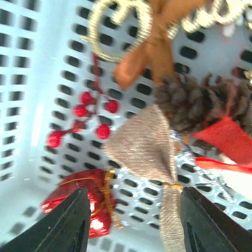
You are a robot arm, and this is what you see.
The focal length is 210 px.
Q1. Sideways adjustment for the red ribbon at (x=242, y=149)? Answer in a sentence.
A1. That's 48mm right.

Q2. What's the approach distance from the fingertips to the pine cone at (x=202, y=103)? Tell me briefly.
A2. 18mm in the pointing direction.

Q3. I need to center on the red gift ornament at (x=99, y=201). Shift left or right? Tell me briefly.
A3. Left for the red gift ornament at (x=99, y=201).

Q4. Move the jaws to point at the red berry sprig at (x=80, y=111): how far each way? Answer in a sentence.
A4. 34mm left and 25mm up should do it.

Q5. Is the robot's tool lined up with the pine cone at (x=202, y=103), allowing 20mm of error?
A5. no

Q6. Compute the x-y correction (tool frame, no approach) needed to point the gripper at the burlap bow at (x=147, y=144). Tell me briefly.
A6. About 7mm right and 10mm up.

